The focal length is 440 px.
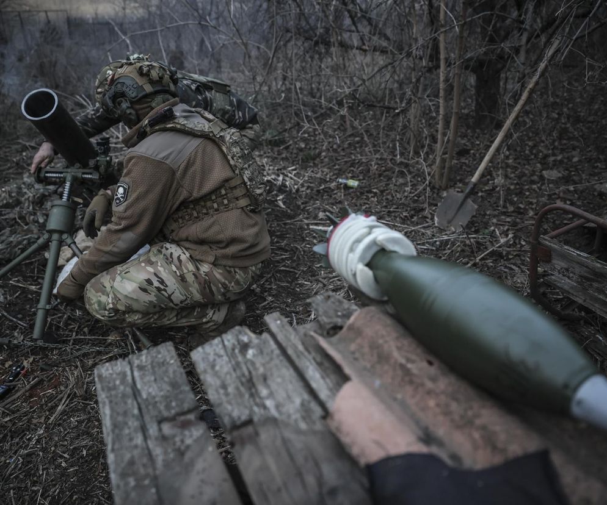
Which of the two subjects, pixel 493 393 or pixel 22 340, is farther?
pixel 22 340

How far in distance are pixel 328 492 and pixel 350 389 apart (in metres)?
0.30

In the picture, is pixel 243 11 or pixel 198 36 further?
pixel 198 36

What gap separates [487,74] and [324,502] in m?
5.80

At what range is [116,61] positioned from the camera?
302 centimetres

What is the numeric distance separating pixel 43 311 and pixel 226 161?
1.64m

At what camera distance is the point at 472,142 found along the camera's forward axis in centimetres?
580

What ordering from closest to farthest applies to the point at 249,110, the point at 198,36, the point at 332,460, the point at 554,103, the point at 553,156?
the point at 332,460 < the point at 249,110 < the point at 553,156 < the point at 554,103 < the point at 198,36

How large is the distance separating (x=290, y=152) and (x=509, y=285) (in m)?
3.24

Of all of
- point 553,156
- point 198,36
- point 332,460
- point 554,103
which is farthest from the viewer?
point 198,36

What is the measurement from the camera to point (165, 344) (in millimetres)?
1759

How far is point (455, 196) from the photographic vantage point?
4.36m

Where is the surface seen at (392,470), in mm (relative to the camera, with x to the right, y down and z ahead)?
(230, 565, 1151)

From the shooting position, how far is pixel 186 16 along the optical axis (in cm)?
818

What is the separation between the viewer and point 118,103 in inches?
112

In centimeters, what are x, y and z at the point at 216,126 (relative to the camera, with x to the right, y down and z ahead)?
(-56, -81, 285)

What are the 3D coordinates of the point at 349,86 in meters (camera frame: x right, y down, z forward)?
(0.63, -2.27, 6.05)

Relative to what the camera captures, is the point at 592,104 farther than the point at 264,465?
Yes

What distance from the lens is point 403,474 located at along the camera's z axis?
1.13 metres

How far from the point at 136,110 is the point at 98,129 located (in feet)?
4.59

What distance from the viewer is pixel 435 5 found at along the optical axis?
189 inches

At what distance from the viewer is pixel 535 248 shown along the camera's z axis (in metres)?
3.04

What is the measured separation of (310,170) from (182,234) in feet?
8.78
